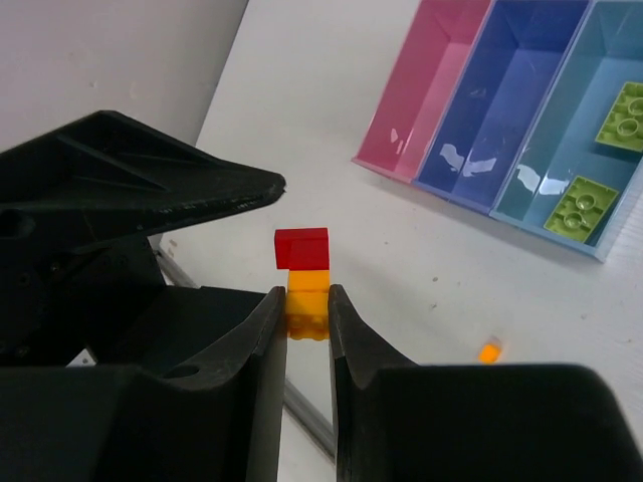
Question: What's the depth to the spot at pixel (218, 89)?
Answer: 71 cm.

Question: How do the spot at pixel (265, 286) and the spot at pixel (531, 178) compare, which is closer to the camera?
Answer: The spot at pixel (531, 178).

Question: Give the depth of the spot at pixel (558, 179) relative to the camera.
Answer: 34 cm.

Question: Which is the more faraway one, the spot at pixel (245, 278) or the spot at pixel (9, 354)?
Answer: The spot at pixel (245, 278).

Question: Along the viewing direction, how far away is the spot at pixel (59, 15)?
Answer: 59 cm.

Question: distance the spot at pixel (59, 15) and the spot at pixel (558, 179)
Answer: 71 cm.

